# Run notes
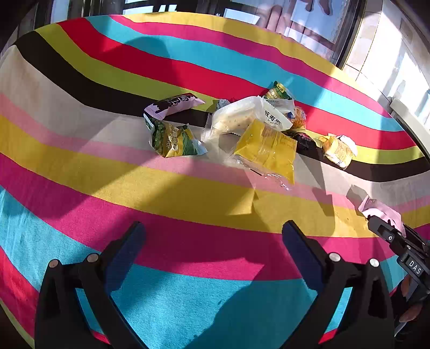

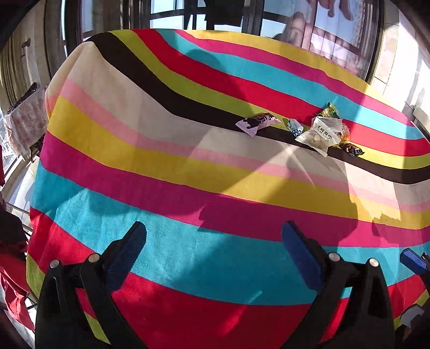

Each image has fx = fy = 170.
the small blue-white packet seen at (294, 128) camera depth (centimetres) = 26.9
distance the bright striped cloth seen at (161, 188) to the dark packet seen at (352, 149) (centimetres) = 35.7
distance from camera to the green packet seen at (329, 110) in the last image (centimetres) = 29.2
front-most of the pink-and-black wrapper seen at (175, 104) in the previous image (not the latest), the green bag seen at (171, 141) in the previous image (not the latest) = green bag
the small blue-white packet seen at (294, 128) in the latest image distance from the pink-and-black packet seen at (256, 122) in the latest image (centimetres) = 7.9
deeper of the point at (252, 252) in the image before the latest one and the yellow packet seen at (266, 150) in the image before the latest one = yellow packet seen at (266, 150) in the image before the latest one
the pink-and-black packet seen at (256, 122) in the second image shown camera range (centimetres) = 25.4
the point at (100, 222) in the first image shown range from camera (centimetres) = 10.5
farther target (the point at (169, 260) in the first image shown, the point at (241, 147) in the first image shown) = point at (241, 147) in the first image shown
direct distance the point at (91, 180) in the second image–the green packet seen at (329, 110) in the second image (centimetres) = 47.0
